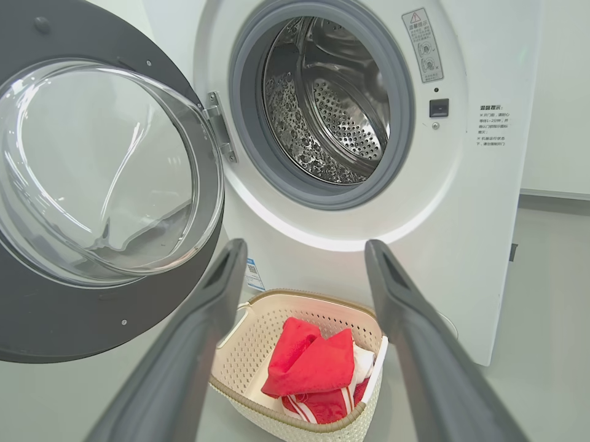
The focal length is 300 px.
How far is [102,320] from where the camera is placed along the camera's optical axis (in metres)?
0.36

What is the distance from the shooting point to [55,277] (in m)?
0.32

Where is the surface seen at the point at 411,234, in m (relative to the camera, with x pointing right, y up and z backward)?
(0.171, -0.020, -0.446)

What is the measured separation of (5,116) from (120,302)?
0.773ft

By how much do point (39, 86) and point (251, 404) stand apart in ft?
1.49

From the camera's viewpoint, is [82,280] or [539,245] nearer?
[82,280]

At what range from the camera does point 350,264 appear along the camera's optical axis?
53.8 cm

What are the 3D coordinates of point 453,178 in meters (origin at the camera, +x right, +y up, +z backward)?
(0.197, 0.052, -0.381)

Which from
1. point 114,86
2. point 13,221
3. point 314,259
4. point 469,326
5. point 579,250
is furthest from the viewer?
point 579,250

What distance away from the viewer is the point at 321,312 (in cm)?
55.5

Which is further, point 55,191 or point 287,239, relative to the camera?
point 287,239

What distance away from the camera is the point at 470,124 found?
343 millimetres

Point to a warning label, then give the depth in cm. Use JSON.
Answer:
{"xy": [421, 46], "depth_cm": 34.9}

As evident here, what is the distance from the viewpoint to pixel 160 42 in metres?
0.53

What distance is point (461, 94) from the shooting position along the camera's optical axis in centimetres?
34.6

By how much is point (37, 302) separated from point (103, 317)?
0.08 meters

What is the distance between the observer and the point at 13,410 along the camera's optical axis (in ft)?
2.10

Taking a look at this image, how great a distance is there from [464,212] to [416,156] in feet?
0.32
